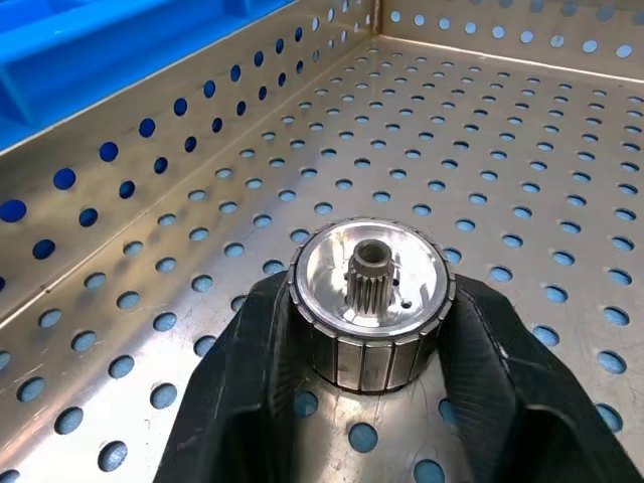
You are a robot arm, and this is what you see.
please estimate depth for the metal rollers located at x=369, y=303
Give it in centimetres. 8.0 centimetres
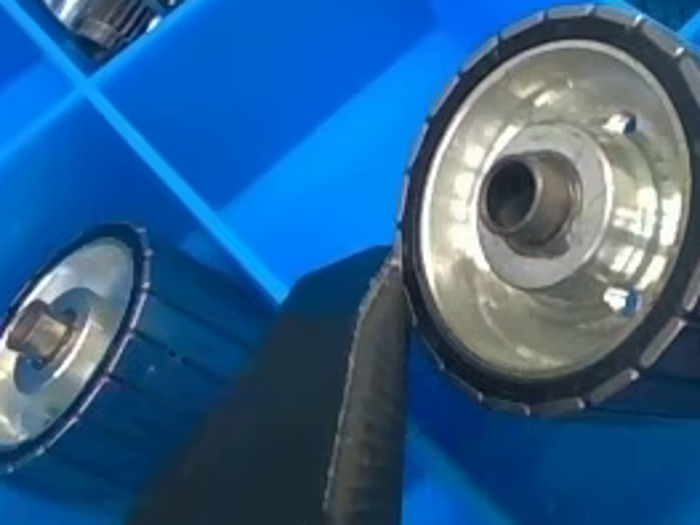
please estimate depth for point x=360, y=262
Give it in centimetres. 10.4 centimetres
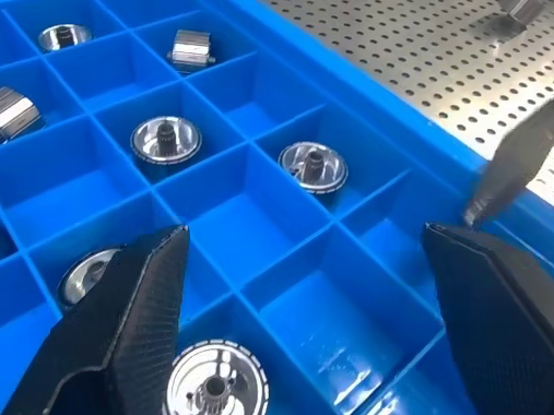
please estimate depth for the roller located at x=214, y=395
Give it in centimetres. 13.6 centimetres
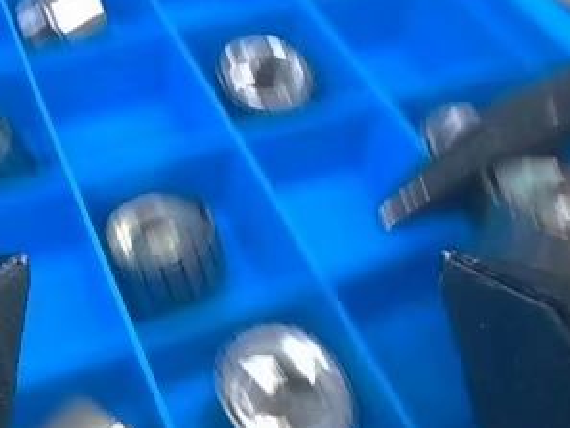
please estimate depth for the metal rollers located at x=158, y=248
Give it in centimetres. 21.0 centimetres
